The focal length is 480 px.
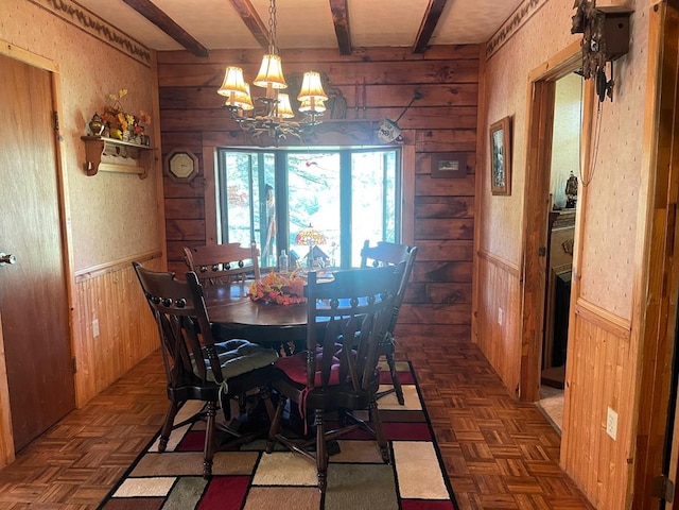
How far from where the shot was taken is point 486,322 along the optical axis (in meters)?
3.69

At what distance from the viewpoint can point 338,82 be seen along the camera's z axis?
3.88 m

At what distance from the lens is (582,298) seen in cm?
206

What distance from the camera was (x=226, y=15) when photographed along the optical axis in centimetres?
311

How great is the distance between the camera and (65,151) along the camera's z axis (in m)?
2.74

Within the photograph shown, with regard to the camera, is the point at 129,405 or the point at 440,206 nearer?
the point at 129,405

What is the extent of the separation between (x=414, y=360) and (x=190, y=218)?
2.18 m

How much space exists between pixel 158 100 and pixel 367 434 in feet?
10.1

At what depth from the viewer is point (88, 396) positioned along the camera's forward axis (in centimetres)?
295

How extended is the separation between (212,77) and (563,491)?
367 centimetres

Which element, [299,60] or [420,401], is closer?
[420,401]

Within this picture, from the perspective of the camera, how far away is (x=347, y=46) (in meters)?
3.65

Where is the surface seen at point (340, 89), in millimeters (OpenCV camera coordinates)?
(4, -1336, 3875)

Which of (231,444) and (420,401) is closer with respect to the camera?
(231,444)

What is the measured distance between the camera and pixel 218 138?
396 cm

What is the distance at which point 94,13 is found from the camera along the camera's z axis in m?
3.04

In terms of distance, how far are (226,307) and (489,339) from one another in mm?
2108

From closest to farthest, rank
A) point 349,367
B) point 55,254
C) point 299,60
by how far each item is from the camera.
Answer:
point 349,367 < point 55,254 < point 299,60

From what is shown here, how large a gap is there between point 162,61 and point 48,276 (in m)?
2.13

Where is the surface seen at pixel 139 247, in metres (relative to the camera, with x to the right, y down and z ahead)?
(-1.55, -0.06, 3.70)

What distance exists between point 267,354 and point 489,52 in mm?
2819

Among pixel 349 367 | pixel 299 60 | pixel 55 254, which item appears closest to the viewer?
pixel 349 367

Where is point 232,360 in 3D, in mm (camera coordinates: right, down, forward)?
(-498, 493, 2236)
